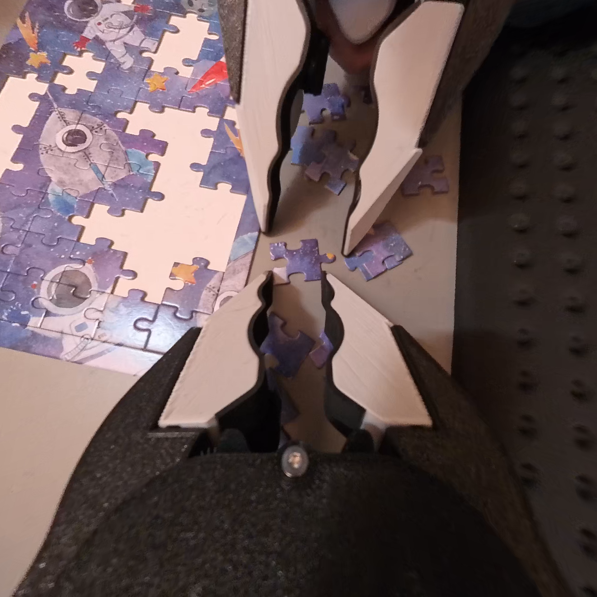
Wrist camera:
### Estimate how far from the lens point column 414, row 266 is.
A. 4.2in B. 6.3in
B

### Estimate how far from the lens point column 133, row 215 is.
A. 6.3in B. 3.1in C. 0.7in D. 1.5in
A

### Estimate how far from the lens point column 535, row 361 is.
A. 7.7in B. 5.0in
B

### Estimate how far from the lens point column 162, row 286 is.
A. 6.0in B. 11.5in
A

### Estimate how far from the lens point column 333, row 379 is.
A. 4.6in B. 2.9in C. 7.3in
B

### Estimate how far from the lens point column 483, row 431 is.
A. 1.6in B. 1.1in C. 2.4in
C

